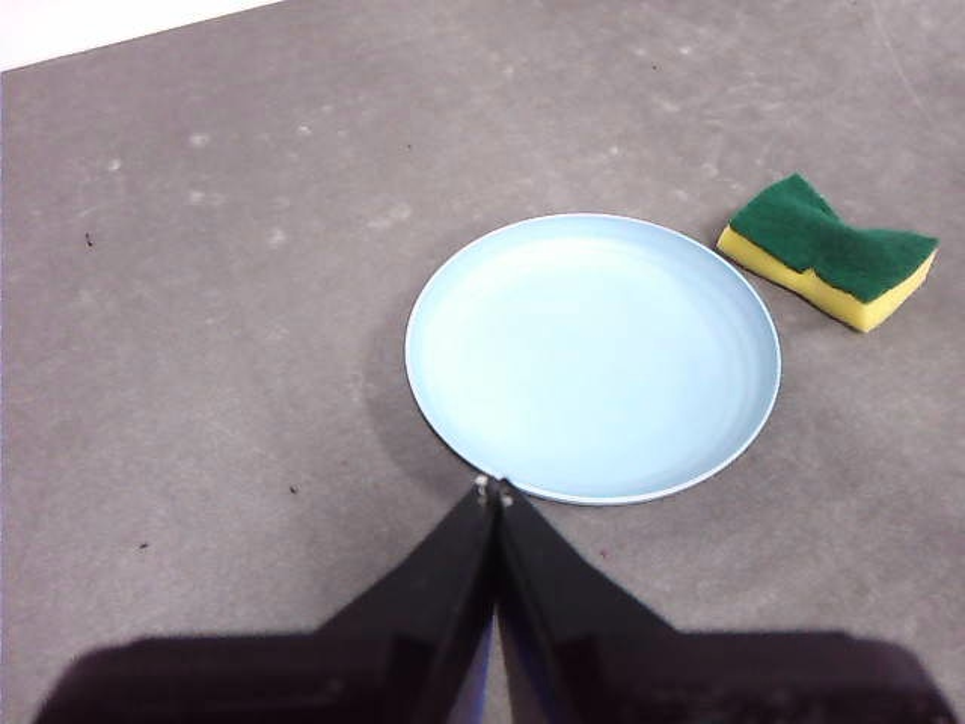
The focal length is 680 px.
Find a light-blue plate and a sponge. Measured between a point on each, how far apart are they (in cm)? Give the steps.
Light-blue plate: at (591, 355), depth ≈ 39.5 cm
Sponge: at (789, 237), depth ≈ 41.6 cm
Difference across the image ≈ 14.2 cm
Depth difference = 41.6 − 39.5 = 2.1 cm
Distance = √(difference across the image² + depth difference²) = √(14.2² + 2.1²) = 14.4 cm
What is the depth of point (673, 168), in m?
0.510
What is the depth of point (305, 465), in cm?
36.1
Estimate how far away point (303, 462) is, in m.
0.362
